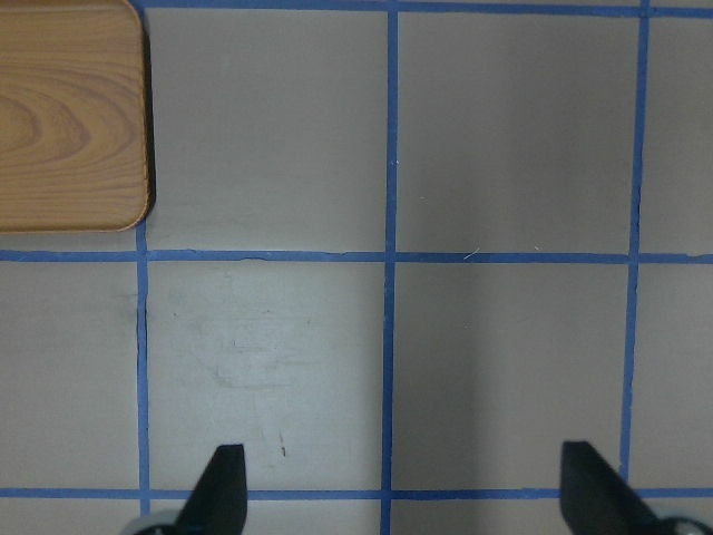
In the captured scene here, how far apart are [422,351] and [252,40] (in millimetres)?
343

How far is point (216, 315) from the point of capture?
0.506 metres

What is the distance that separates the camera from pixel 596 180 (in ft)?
1.659

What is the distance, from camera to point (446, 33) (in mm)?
495

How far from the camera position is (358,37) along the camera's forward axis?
493 mm

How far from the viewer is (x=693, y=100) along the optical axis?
50.3cm

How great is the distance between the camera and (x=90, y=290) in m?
0.502

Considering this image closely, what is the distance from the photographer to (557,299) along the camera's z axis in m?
0.512

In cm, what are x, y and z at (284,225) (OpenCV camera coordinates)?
(-7.5, -4.0, 50.2)

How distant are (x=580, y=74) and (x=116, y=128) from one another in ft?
1.476

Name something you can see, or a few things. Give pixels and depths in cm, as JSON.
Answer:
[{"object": "tray", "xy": [61, 112], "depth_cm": 48.9}]

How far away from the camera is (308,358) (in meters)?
0.510

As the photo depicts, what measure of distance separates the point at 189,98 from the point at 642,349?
0.509m

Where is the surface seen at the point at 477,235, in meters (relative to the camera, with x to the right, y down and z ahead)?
(0.114, -0.030, 0.507)

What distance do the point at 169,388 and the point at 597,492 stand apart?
463mm
